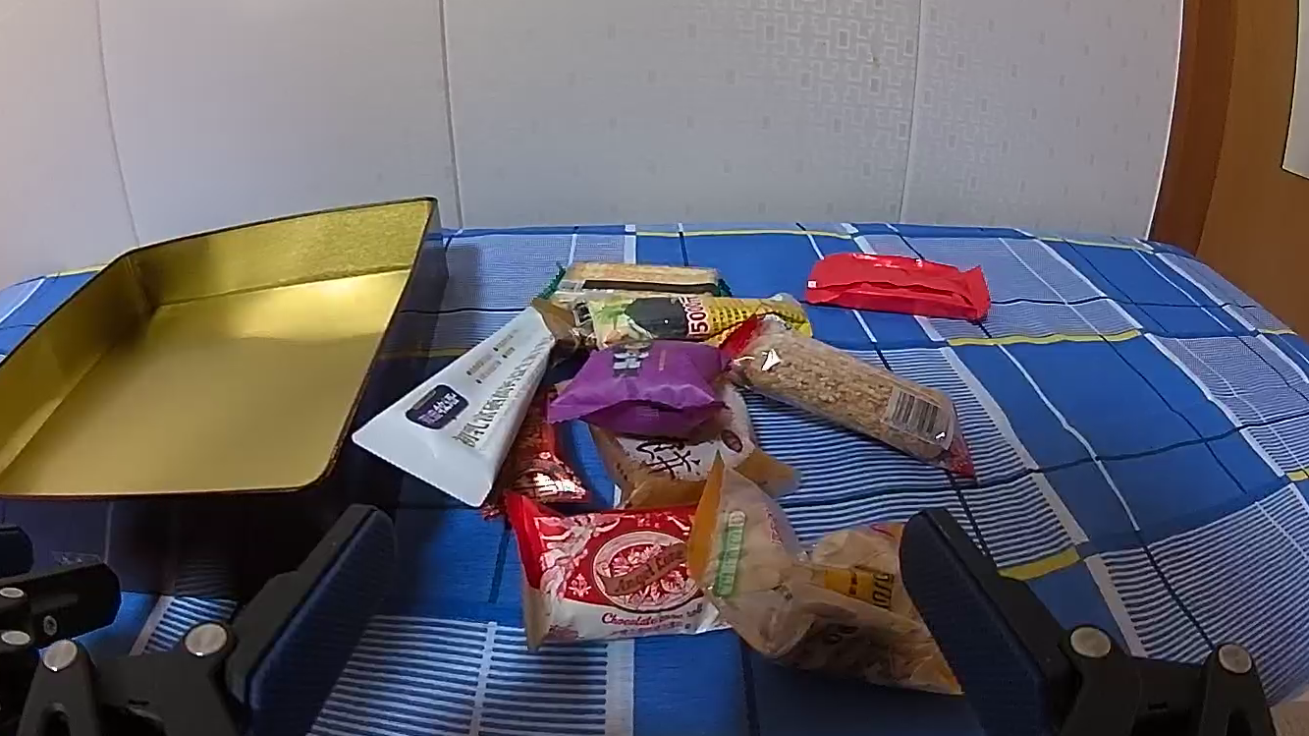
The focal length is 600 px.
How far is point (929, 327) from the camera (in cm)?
32.2
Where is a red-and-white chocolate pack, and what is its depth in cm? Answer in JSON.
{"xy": [623, 571], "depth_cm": 16.4}
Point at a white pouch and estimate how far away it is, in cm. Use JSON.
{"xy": [465, 424], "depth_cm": 19.4}
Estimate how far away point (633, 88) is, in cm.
45.2
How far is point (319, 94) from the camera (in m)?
0.43
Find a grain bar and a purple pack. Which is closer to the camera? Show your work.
Grain bar: at (858, 399), depth: about 22.5 cm
Purple pack: at (642, 384), depth: about 18.8 cm
Compare the depths: 18.8 < 22.5
Closer to the camera: purple pack
